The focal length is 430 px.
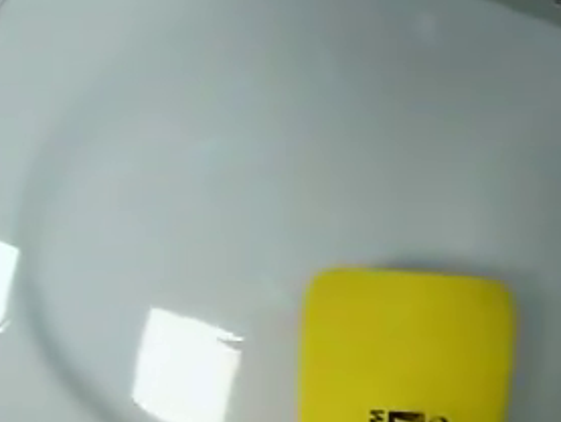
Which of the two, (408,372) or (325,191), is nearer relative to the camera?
(408,372)

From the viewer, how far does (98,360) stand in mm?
141

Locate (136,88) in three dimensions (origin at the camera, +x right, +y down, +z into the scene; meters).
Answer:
(-0.060, -0.052, 0.165)

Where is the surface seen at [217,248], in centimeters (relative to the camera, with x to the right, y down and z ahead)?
(-2.0, 1.1, 13.8)

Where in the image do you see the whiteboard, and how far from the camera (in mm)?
(341, 108), 139 mm

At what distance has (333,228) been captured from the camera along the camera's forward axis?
129mm

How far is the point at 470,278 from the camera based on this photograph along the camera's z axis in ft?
0.281

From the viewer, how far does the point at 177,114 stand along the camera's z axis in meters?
0.155

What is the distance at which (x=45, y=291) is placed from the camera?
0.508ft

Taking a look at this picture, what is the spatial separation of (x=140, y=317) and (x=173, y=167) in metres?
0.052

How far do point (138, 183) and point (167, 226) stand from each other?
0.072 feet

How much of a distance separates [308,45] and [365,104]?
0.110 feet

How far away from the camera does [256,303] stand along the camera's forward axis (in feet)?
0.426

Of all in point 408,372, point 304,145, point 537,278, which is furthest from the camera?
point 304,145

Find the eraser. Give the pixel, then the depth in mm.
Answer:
(408, 410), 81 mm

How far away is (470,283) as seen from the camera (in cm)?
8.5

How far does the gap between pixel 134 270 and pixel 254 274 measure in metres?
0.045

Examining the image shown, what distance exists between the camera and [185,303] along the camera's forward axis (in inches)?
5.36

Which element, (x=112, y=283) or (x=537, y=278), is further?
(x=112, y=283)
